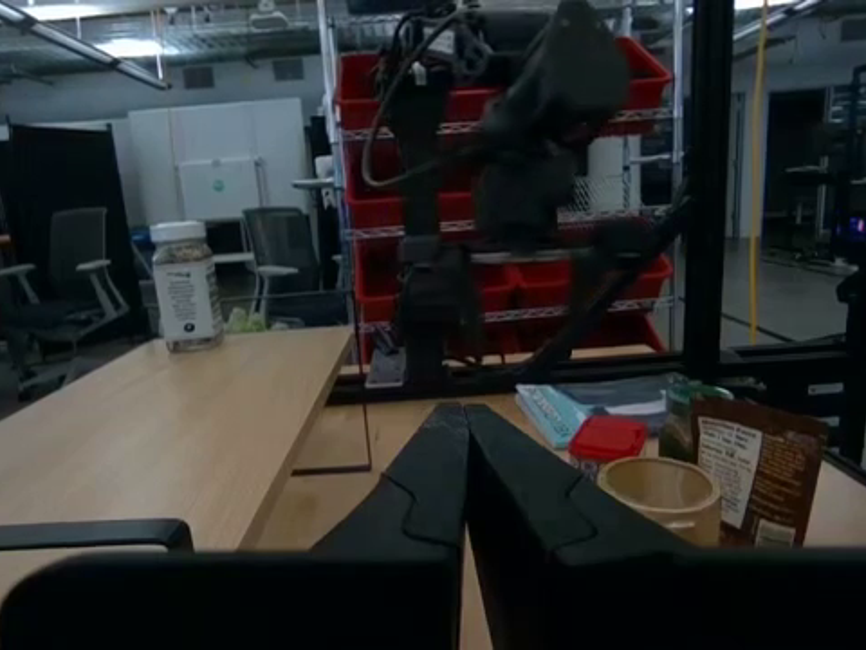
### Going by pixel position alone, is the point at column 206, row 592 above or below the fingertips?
Below

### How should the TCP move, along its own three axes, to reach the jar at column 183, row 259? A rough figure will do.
0.20 m left, 0.05 m down and 0.37 m forward

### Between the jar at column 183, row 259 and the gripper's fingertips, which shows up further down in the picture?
The gripper's fingertips

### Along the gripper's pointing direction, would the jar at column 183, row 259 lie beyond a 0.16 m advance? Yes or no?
Yes

